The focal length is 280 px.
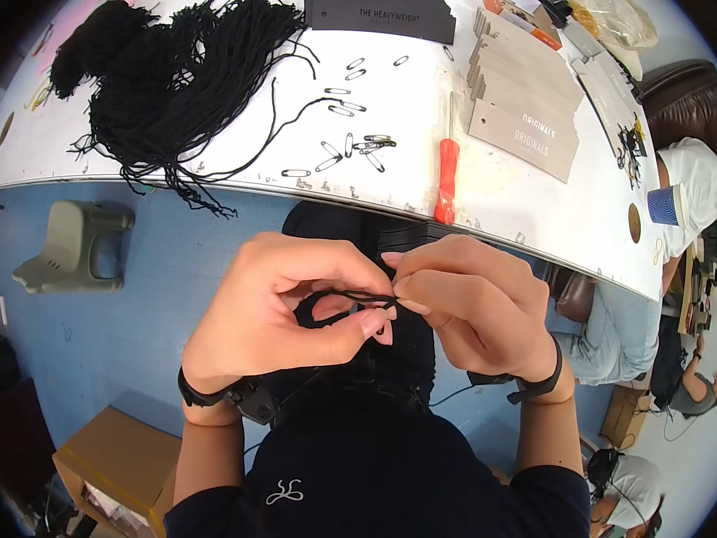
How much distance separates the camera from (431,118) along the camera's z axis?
18.3 cm

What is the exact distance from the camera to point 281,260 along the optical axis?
114 millimetres

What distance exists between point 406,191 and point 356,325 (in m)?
0.10

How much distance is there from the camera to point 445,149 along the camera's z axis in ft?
0.59

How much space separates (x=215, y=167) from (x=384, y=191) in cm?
11.5

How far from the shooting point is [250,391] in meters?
0.21

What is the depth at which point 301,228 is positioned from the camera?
491mm

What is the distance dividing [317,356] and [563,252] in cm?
24.1

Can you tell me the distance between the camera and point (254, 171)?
16.3cm

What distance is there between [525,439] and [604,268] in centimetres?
22.3

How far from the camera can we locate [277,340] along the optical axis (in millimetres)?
123

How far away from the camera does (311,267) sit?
0.12 m

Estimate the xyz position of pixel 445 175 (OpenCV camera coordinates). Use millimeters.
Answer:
(61, -66, 181)

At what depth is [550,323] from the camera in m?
1.11

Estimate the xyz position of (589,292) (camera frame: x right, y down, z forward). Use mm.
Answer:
(714, 63, 626)

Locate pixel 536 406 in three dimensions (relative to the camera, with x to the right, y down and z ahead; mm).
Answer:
(214, 162, 250)

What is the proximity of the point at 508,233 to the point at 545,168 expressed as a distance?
0.08 meters
